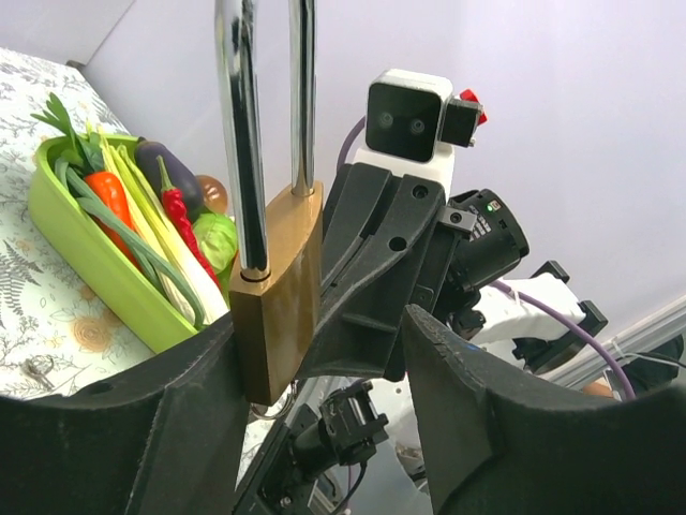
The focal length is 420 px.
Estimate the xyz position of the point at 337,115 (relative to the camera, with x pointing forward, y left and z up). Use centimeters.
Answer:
(75.3, -0.4, 26.2)

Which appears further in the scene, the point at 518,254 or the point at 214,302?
the point at 214,302

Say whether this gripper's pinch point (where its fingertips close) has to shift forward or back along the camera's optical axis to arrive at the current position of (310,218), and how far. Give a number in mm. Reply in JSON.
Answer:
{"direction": "back", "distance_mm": 31}

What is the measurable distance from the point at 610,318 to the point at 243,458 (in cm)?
65.1

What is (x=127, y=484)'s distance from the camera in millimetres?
60

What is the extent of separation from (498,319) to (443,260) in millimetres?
193

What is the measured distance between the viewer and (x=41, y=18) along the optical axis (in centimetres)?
67.8

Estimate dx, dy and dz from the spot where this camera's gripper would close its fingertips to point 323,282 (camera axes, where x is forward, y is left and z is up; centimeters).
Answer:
(2.0, 0.3, 0.9)

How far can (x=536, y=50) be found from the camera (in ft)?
2.18

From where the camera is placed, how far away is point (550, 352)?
1.598ft

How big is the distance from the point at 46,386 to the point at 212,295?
0.660 ft

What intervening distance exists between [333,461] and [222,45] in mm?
570

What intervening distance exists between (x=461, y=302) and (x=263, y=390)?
23.0 centimetres

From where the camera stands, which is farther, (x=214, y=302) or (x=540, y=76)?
(x=540, y=76)

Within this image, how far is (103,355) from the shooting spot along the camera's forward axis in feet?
1.46

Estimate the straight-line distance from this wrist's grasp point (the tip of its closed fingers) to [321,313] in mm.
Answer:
9

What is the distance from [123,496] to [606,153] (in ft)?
2.64

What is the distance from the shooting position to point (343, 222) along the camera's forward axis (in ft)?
0.67

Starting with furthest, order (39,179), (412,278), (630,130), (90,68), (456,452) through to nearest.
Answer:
(90,68) > (630,130) > (39,179) > (412,278) > (456,452)

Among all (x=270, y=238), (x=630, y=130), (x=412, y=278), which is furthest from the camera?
(x=630, y=130)

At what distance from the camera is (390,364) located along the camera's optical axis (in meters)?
0.21

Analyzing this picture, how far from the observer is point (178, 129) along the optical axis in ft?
2.67

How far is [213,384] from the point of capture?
94 millimetres

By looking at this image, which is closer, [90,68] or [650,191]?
[650,191]

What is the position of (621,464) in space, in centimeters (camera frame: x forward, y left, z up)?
(4.1, -2.8, -2.0)

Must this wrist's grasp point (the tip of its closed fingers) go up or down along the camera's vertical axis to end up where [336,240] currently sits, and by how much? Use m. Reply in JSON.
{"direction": "up", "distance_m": 0.027}

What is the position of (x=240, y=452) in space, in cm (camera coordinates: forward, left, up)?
(12.1, 2.7, -5.5)
